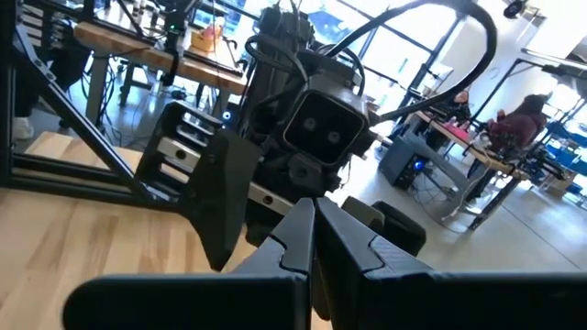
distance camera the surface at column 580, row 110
I'd estimate 138.7 inches.
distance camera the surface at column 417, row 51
I'd estimate 168.8 inches.
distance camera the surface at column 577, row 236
I'd estimate 172.7 inches.
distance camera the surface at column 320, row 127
I'd estimate 7.8 inches.
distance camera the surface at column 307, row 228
I'd estimate 3.1 inches.
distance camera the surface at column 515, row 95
I'd estimate 142.4 inches.
